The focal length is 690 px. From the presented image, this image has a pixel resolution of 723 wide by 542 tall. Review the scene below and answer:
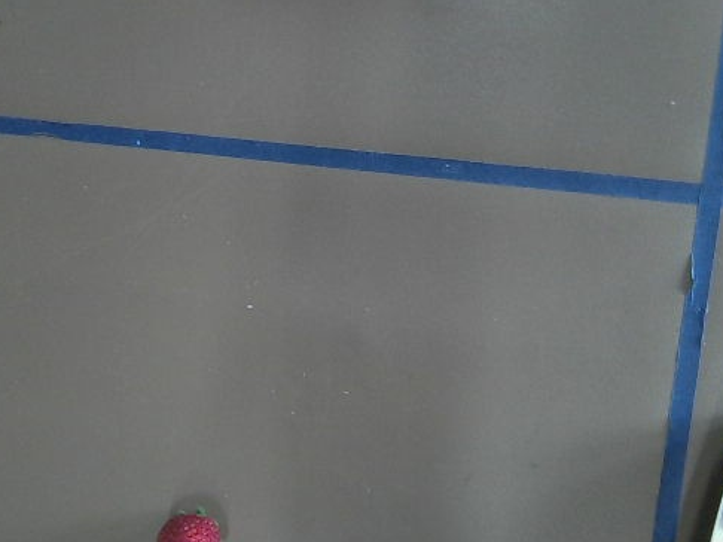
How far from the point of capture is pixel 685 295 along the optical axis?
32.9 cm

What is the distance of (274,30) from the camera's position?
0.36 metres

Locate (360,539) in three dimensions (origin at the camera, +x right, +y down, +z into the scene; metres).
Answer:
(0.000, 0.136, 0.344)

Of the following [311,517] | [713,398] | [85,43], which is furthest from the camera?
[85,43]

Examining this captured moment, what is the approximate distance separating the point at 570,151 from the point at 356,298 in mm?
127

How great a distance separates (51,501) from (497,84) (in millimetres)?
323

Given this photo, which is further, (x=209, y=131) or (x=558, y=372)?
(x=209, y=131)

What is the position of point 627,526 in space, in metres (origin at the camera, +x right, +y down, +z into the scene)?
(0.126, 0.122, 0.327)

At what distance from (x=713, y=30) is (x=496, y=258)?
147 millimetres

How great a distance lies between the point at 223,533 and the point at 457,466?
127mm

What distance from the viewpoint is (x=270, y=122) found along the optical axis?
0.36 meters

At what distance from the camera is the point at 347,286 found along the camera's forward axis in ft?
1.15

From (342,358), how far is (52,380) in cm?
16.2

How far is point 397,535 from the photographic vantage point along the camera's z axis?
341 millimetres

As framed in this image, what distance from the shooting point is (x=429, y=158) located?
0.35 metres

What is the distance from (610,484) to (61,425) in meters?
0.29

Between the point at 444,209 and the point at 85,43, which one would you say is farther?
the point at 85,43

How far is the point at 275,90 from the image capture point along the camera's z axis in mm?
361

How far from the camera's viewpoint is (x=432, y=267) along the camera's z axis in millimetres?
346

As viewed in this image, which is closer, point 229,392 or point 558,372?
point 558,372

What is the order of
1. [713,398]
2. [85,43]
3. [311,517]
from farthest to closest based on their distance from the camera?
1. [85,43]
2. [311,517]
3. [713,398]

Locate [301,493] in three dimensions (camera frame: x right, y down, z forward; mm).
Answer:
(-31, 114, 349)

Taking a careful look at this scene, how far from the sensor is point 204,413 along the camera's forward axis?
0.36 metres
